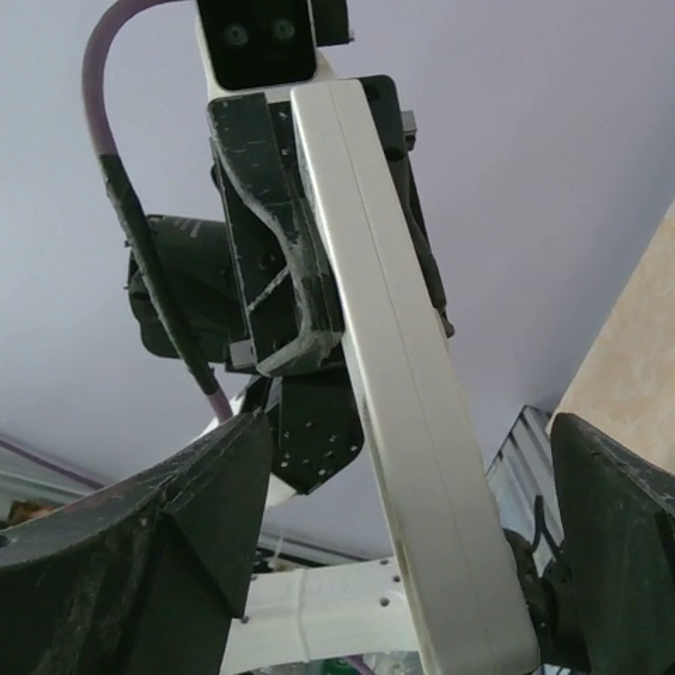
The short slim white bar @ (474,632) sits 0.053m from the gripper's fingertips.
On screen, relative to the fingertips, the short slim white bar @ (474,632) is lower.
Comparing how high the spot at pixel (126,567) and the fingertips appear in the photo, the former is lower.
